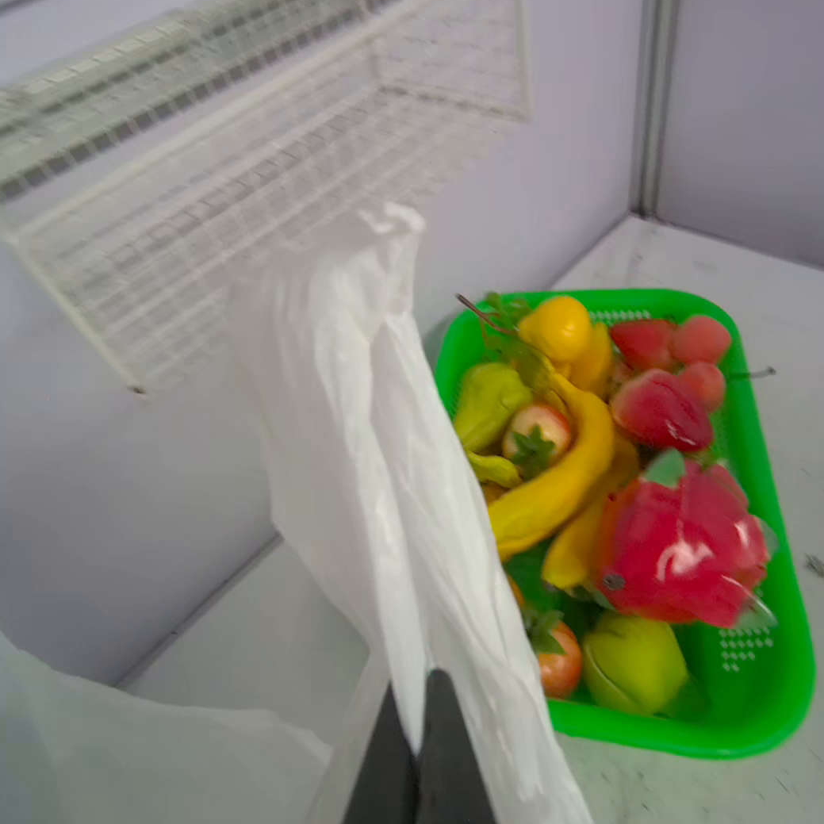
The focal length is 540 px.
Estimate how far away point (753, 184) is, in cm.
69.2
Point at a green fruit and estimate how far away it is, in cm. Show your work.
Position in the image: (636, 666)
Edges: (584, 655), (689, 676)
Size in pixels = √((689 - 584)² + (676 - 655)²) = 107 px
Real size ≈ 7.0 cm
Distance from the camera = focal length · real size / size in pixels = 540 · 7.0 / 107 = 35.3 cm
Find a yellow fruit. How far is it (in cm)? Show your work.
Position in the image: (557, 329)
Edges: (538, 307), (583, 352)
Size in pixels = √((583 - 538)² + (352 - 307)²) = 64 px
Real size ≈ 5.6 cm
Distance from the camera = focal length · real size / size in pixels = 540 · 5.6 / 64 = 47.2 cm
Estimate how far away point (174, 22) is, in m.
0.310
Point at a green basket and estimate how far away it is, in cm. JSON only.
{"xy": [741, 706], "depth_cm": 32.2}
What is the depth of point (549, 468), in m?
0.430
